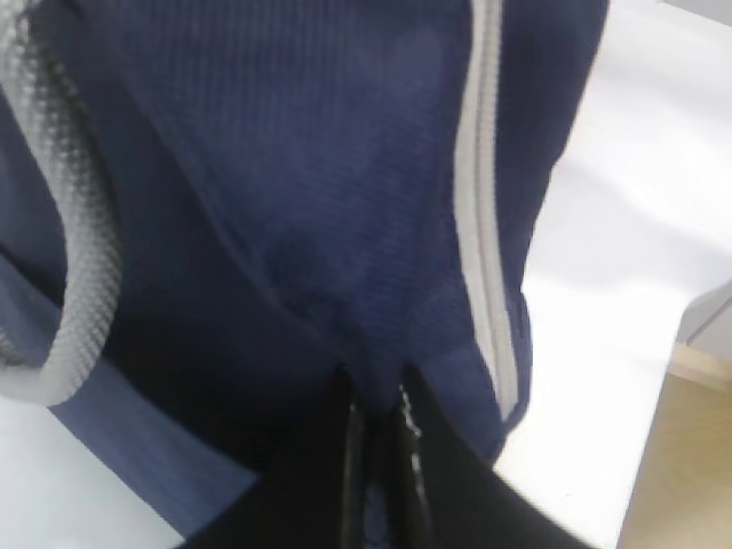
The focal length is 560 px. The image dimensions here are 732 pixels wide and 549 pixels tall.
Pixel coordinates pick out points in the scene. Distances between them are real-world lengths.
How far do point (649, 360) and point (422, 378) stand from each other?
22.8 centimetres

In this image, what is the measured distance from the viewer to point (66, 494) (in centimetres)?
21.8

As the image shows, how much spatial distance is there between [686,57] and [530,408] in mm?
387

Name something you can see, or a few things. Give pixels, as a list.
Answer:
- zipper (480, 206)

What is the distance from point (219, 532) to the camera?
0.063m

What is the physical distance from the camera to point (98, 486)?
0.727 ft

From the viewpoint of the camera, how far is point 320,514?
0.067 m

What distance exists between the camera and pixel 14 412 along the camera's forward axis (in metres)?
0.234

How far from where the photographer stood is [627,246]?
13.37 inches

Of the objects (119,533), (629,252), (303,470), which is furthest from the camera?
(629,252)

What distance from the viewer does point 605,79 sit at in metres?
0.451

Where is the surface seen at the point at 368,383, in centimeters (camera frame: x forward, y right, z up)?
(10.2, 0.1, -2.3)

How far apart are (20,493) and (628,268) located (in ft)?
1.039

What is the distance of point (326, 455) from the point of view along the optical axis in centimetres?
8.2

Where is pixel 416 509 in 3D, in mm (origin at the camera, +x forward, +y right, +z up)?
(69, 6, -31)

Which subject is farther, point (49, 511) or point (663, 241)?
point (663, 241)

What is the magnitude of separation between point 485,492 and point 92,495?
20.0 centimetres

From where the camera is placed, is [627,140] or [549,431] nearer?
[549,431]
